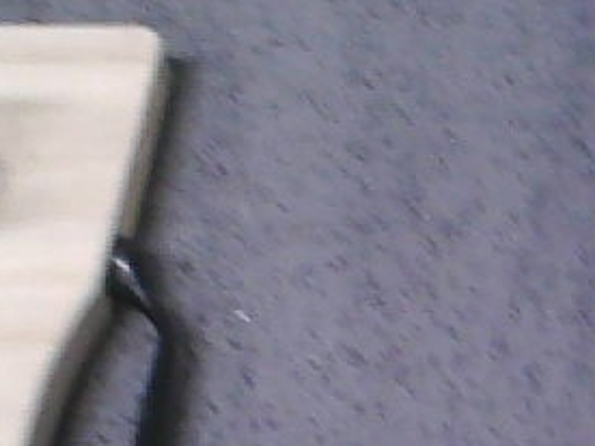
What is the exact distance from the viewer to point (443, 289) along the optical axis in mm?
288

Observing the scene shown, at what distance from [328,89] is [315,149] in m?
0.026

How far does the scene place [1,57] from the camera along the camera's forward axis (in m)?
0.336

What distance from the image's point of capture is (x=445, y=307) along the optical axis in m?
0.284

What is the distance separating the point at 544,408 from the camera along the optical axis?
0.859 feet

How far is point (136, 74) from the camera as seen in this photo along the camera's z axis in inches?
12.80

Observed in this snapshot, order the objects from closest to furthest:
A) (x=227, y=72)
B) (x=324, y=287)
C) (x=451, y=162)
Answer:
1. (x=324, y=287)
2. (x=451, y=162)
3. (x=227, y=72)

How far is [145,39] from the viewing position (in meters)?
0.334

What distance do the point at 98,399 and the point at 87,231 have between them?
1.76 inches

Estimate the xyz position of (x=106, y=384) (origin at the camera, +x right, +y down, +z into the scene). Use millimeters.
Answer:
(-49, 42, 279)

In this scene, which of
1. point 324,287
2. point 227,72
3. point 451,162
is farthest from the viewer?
point 227,72

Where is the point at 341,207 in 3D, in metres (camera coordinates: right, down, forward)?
(0.013, -0.004, 0.309)

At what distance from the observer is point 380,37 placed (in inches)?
13.91

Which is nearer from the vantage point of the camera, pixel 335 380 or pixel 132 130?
pixel 335 380

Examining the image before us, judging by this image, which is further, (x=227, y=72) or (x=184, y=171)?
(x=227, y=72)

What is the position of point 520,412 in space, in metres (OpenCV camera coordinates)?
(0.056, 0.048, 0.262)

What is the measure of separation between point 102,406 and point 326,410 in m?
0.057

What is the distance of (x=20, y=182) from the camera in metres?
0.303

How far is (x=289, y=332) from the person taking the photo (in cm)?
28.4

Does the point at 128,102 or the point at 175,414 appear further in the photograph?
the point at 128,102

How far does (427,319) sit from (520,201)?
0.050 m

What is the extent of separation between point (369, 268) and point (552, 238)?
0.174 feet

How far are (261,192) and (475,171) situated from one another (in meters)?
0.064
